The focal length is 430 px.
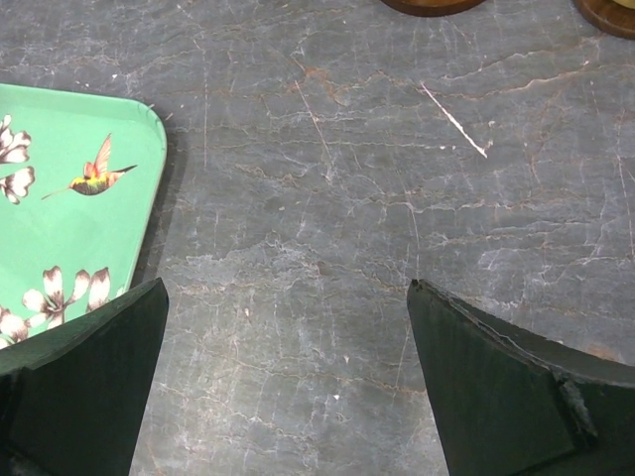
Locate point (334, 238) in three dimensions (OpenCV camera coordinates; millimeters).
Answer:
(11, 0, 288)

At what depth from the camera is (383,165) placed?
29.2 centimetres

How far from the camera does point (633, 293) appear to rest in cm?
25.4

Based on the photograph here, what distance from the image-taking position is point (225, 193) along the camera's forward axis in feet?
1.009

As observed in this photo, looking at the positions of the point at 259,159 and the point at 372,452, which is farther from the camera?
the point at 259,159

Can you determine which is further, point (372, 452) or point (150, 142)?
point (150, 142)

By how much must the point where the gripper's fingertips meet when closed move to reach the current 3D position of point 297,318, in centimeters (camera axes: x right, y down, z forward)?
(-0.3, 3.6, 13.3)

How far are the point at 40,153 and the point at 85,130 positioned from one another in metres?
0.044

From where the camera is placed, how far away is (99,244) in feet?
1.024

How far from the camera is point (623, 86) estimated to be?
10.92 inches

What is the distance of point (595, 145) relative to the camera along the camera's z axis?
273mm

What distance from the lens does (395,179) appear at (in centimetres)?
28.9

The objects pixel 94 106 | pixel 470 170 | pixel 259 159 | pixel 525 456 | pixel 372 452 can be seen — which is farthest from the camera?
pixel 94 106

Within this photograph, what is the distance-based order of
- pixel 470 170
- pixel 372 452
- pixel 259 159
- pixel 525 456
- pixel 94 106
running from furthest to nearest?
pixel 94 106
pixel 259 159
pixel 470 170
pixel 372 452
pixel 525 456

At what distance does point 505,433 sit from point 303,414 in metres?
0.203

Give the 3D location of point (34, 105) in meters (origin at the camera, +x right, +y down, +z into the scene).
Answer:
(-0.241, -0.113, 0.348)

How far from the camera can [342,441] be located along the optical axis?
0.862 ft

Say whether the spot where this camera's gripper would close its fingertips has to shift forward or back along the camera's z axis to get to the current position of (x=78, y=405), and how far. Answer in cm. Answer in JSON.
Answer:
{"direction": "back", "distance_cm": 6.4}

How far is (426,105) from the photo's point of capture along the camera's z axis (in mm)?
296

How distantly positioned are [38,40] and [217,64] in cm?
18.2

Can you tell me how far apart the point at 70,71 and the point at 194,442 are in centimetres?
31.7

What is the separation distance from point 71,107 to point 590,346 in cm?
40.3

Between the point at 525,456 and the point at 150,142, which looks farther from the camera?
the point at 150,142

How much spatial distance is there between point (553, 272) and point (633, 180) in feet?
0.238

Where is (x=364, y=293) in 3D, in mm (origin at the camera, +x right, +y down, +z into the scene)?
(30, 35, 278)

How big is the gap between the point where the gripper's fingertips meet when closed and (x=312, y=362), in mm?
140

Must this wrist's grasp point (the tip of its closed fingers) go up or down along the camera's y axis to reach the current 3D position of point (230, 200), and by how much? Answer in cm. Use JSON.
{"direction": "up", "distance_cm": 4.4}
